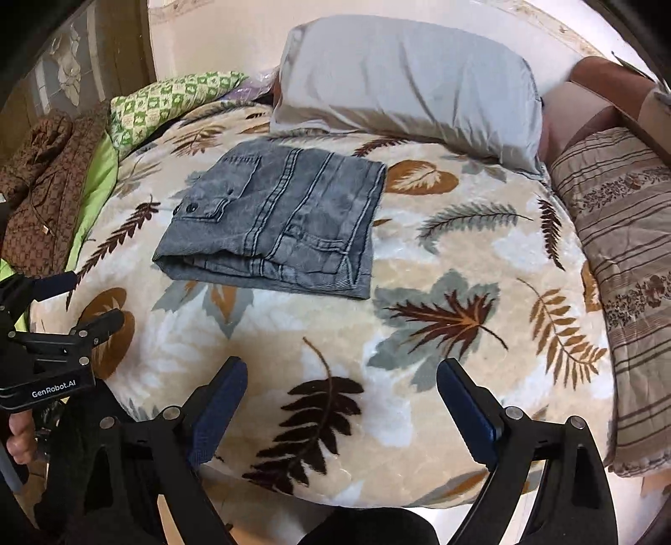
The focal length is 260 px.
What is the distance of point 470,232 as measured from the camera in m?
0.325

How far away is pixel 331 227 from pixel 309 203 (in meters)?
0.041

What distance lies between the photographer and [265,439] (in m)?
0.175

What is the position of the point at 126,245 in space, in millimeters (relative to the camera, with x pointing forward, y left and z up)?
(272, 305, 59)

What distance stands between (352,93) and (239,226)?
0.395 metres

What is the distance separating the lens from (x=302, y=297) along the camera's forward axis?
24.5 centimetres

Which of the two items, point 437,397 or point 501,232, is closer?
point 437,397

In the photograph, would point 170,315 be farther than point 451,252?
No

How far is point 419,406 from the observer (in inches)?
7.53

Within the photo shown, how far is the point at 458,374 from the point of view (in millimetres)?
94

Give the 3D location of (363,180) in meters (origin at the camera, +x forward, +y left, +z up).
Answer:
(0.284, -0.028, 0.125)

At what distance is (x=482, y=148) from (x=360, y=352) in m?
0.498

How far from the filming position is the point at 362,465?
0.168m

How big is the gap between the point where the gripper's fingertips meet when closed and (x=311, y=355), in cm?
9.0

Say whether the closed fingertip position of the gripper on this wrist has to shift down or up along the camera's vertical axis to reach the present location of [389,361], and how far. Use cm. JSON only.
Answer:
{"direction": "down", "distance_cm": 2.7}

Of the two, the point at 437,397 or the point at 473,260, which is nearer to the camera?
the point at 437,397

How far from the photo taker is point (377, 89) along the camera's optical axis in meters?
0.404

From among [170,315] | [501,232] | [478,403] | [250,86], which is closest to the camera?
[478,403]

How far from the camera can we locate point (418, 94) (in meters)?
0.395

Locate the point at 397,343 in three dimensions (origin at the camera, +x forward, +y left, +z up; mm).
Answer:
(224, -52, -50)

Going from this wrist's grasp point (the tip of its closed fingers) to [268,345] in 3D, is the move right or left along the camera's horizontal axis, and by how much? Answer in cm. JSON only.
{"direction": "left", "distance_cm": 6.3}

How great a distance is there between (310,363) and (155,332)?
16.3 centimetres

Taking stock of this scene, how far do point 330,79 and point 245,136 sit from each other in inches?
8.66

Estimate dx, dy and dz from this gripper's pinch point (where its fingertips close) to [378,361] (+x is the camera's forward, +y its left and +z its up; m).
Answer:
(0.084, -0.032, -0.027)

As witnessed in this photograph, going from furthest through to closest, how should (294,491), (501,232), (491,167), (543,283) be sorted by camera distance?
(491,167)
(501,232)
(543,283)
(294,491)

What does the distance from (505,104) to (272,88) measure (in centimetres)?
61.9

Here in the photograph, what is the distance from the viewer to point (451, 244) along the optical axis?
0.306 m
